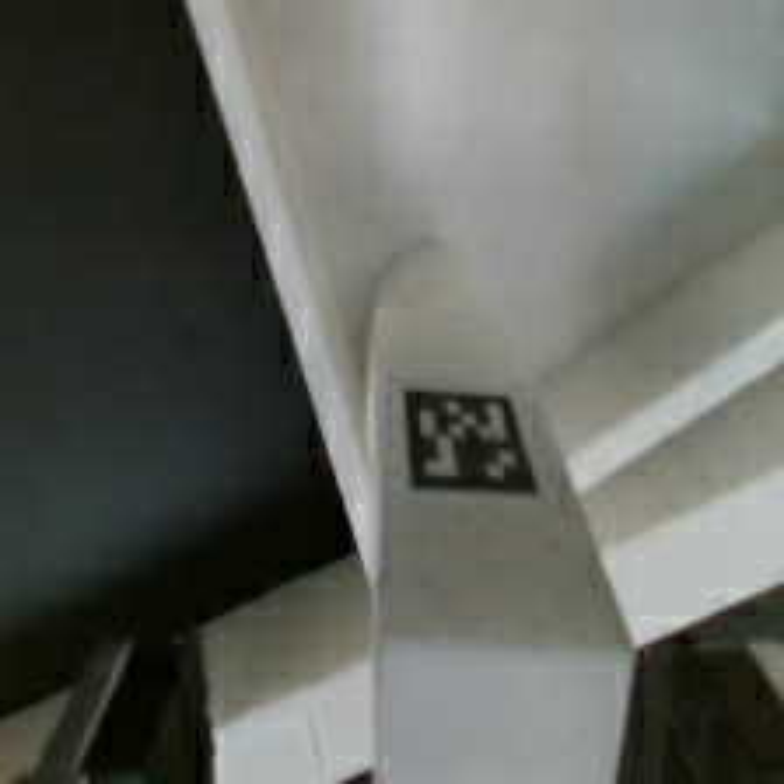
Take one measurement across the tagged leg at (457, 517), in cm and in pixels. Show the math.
Physical size ≈ 2.9 cm
Edges: (374, 519), (580, 515)
Size in pixels = √((580 - 374)² + (519 - 515)²) = 206 px
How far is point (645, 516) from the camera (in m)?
0.143
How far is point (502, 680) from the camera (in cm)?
6.6
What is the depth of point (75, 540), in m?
0.165
